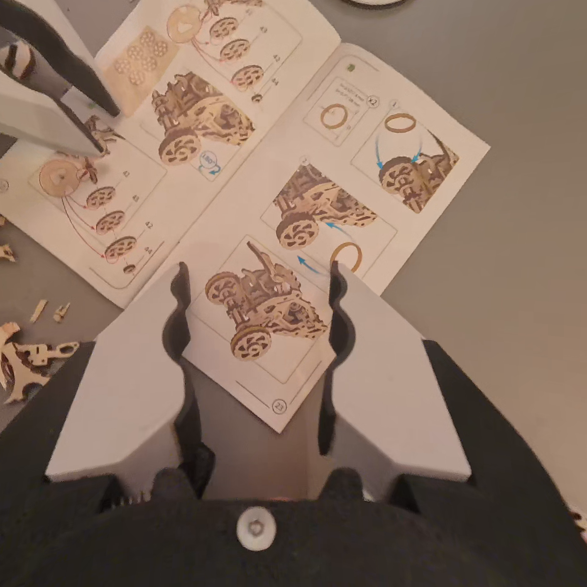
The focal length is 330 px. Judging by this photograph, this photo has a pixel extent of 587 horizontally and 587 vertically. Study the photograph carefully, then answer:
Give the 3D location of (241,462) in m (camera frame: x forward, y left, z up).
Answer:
(0.144, 0.024, -0.075)

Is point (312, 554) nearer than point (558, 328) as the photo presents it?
Yes

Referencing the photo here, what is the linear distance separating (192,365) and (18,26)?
149 millimetres

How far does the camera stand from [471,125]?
17.1 centimetres

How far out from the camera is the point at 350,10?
0.170m

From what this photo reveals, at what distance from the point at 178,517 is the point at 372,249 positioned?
0.443 feet

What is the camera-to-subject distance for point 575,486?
0.519 feet

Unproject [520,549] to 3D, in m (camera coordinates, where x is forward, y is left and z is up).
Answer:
(0.054, -0.034, -0.039)

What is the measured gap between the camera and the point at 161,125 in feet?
0.508

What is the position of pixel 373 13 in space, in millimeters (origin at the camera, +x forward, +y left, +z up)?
(171, -38, 137)

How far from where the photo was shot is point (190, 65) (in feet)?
0.521

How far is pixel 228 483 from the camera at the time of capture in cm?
14.3

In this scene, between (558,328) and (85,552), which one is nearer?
(85,552)

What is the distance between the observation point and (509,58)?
0.577ft

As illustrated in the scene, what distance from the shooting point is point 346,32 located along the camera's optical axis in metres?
0.169

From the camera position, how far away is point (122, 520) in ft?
0.154

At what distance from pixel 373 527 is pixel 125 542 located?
0.036 metres

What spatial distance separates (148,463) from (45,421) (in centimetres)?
2.4

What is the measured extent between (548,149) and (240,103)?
0.148 m

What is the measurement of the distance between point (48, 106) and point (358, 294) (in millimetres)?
133
